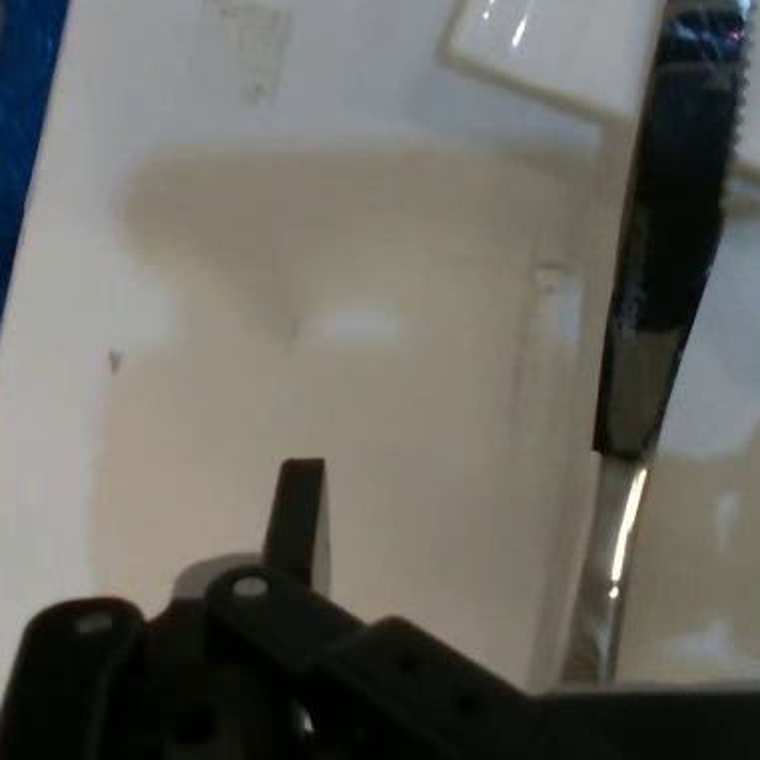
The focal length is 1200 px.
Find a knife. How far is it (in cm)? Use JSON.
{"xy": [671, 226], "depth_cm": 20.6}
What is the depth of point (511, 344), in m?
0.239
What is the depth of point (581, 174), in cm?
23.3
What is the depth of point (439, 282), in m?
0.241
